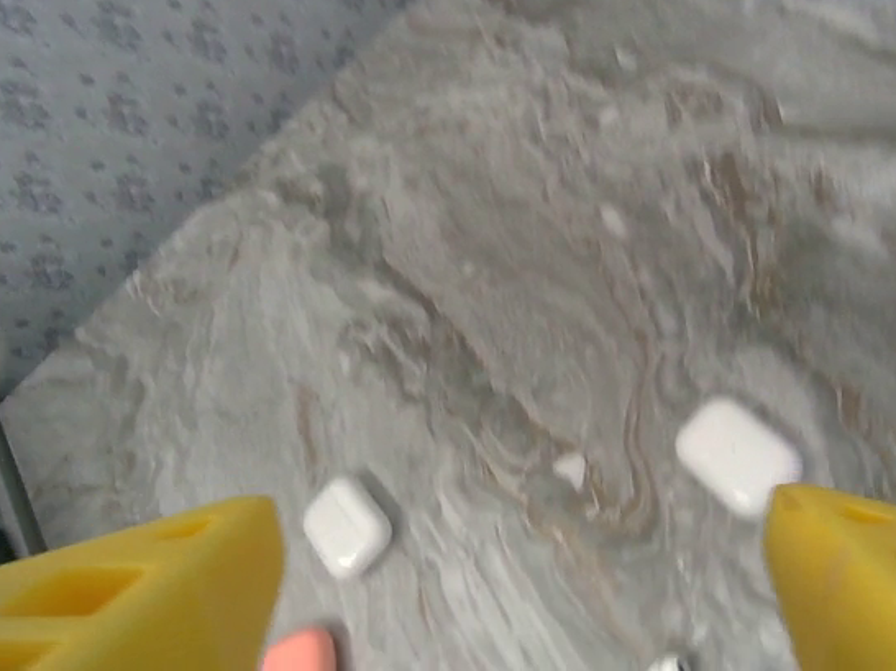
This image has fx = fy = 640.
The estimated width of the small white case seen at (347, 530) is 4 centimetres.
